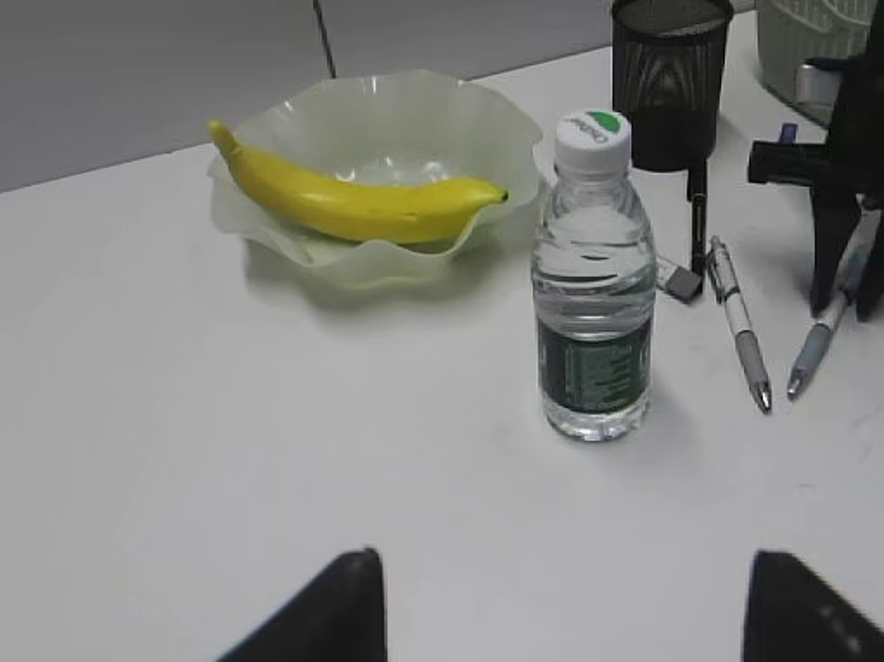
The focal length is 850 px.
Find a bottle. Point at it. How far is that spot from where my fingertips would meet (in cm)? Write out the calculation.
Where the fingertips would meet: at (560, 606), depth ≈ 12.0 cm
Bottle: at (595, 242), depth ≈ 36.4 cm
Ahead = object depth − fingertip depth = 36.4 − 12.0 = 24.4 cm
Right of the fingertips ≈ 2.0 cm
Down from the fingertips ≈ -9.2 cm
Straight-line distance = √(ahead² + right² + down²) = √(24.4² + 2.0² + (-9.2)²) = 26.2 cm
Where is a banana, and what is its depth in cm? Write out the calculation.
Position in the image: (407, 215)
Edge pixels: (228, 168), (468, 221)
Size in pixels = √((468 − 228)² + (221 − 168)²) = 246 px
Real size ≈ 15.9 cm
Distance = focal length × real size ÷ size in pixels = 850 × 15.9 ÷ 246 = 54.9 cm
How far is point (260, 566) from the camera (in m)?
0.410
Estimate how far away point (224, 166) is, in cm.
55.7
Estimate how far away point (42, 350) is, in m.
0.521
